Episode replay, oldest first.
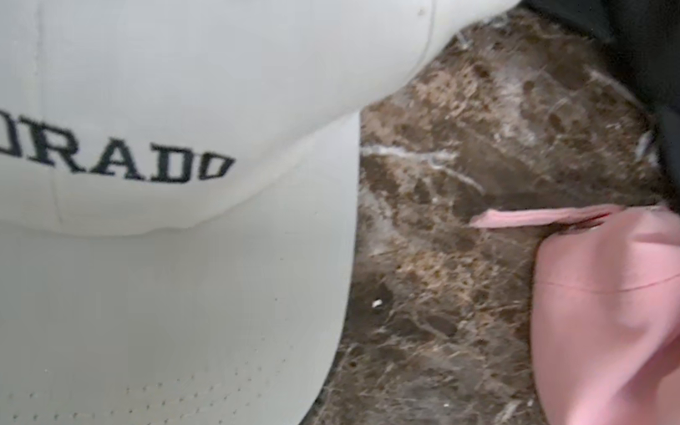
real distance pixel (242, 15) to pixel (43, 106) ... 46 mm
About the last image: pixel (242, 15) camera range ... 120 mm
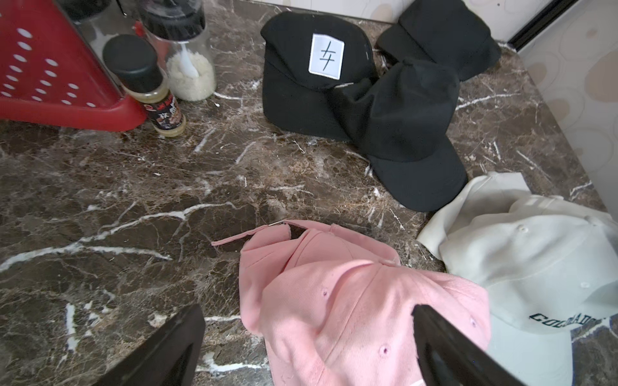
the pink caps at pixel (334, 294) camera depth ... 157 mm
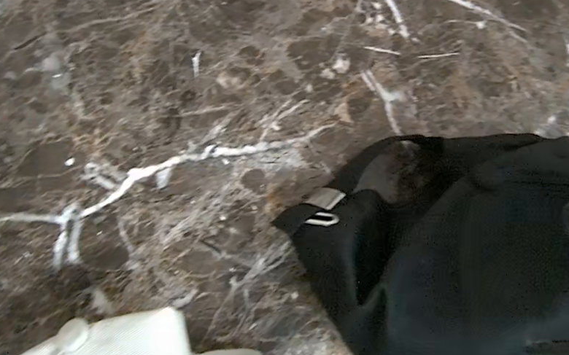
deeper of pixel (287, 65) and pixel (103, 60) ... pixel (287, 65)
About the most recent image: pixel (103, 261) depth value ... 276 mm
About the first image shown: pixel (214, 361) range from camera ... 181 mm
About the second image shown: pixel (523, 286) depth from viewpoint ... 239 mm
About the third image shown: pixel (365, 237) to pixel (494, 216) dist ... 72 mm
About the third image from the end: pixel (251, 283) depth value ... 191 mm
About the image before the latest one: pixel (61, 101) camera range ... 217 mm
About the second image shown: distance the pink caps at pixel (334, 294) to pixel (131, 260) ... 217 mm
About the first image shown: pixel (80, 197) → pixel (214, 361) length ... 58 mm
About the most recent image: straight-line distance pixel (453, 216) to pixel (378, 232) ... 43 mm
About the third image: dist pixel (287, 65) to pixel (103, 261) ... 174 mm
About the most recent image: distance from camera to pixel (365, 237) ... 294 mm
